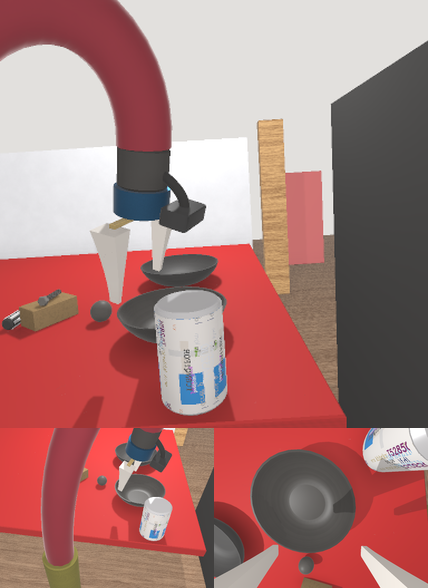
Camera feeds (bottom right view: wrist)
Is the ball at (306, 565) right of the gripper or left of it? Tell me briefly.
Answer:
I'd say left.
Depth reading at the ball at (306, 565), in inches? Tell me briefly.
Answer:
That's 8.4 inches.
